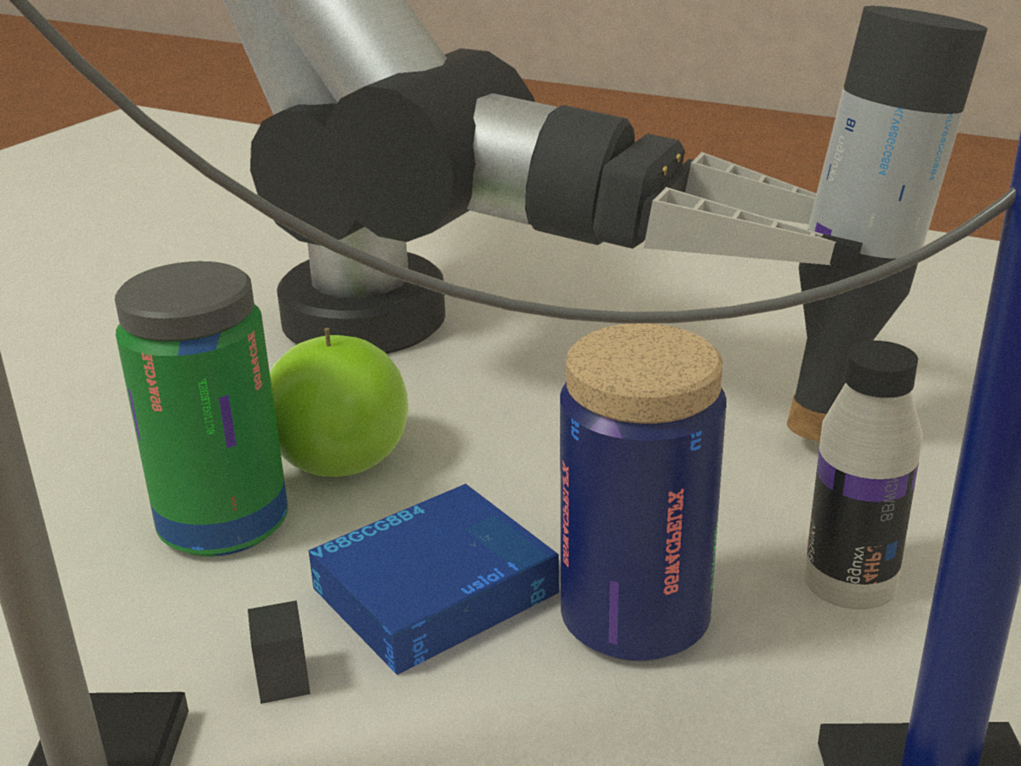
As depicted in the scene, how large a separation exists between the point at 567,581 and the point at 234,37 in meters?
4.408

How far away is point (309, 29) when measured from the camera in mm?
684

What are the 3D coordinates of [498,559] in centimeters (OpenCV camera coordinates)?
(-0.6, 8.4, 56.2)

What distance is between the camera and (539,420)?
2.375ft

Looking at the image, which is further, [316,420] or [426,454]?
[426,454]

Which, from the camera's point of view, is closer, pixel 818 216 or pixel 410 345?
pixel 818 216

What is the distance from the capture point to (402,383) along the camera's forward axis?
26.11 inches

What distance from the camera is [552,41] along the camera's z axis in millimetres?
3878

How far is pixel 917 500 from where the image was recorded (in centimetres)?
64.0

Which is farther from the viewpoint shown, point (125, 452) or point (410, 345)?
point (410, 345)

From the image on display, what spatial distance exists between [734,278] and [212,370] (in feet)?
1.548

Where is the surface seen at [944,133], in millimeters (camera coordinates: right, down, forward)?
(214, -123, 583)

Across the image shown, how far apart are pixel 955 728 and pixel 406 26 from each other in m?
0.471

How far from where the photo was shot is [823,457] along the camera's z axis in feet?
1.780

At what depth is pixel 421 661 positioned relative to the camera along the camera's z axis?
535 mm

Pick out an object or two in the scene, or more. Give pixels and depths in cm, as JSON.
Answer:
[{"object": "jar", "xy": [640, 488], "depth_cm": 48.3}, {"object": "box", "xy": [433, 575], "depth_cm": 55.2}]

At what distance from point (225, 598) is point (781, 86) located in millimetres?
3281

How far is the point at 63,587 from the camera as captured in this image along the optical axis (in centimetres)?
59.1
